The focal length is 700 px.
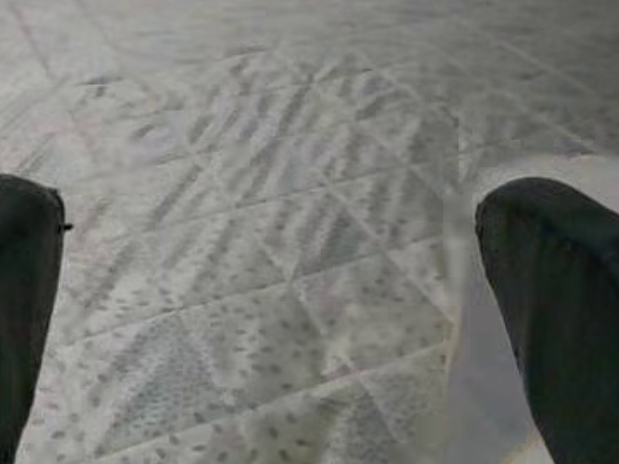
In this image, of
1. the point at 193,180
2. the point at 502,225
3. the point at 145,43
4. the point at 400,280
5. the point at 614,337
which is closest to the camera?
the point at 614,337

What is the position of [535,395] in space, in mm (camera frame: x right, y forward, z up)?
(28, 97, -21)

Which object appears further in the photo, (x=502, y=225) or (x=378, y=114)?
(x=378, y=114)

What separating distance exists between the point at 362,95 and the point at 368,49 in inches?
4.74

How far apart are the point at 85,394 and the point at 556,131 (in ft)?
1.824

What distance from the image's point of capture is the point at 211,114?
0.774 m

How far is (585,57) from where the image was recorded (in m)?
0.914

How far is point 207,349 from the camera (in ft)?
1.746

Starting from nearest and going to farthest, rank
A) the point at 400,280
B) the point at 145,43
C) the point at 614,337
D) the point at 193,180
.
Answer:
the point at 614,337, the point at 400,280, the point at 193,180, the point at 145,43

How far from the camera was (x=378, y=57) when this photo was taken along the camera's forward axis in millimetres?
895

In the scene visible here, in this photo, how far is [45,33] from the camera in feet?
2.976

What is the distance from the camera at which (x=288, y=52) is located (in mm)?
893

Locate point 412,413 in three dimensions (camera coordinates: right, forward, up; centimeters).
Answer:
(6.9, 51.3, -12.3)

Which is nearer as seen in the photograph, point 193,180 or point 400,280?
point 400,280

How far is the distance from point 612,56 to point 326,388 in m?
0.637

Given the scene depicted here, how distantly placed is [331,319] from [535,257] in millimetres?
477

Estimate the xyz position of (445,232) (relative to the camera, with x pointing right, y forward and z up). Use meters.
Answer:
(0.119, 0.653, 0.001)

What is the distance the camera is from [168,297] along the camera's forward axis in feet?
1.857

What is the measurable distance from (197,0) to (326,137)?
1.285 ft

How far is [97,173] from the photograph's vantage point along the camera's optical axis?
26.85 inches

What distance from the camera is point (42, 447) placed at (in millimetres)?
460

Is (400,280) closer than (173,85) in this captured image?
Yes

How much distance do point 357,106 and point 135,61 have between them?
0.289m
